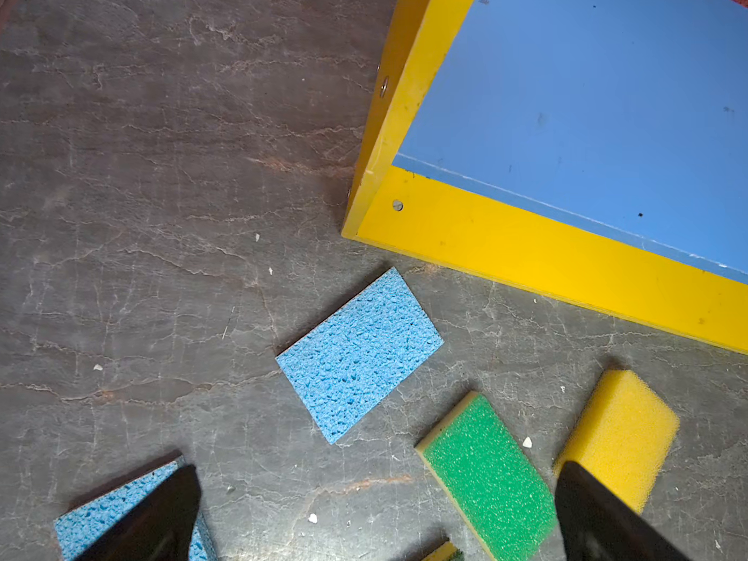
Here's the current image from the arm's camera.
Do you know how wide the blue sponge located at (347,364) is, in centimeters? Round it. Don't use digits.
Answer:
Seven centimetres
What does the bright green sponge located at (497,489) measure across, in centimeters? Round it. Don't use digits.
Answer:
Seven centimetres
Looking at this picture, how long is the blue sponge located at (347,364), in centimeters? Round it. Don't use digits.
Answer:
Twelve centimetres
Distance, the yellow sponge located at (623,435) to the blue sponge located at (347,364), in centimeters? Round it. Don't use digits.
Answer:
Twenty-five centimetres
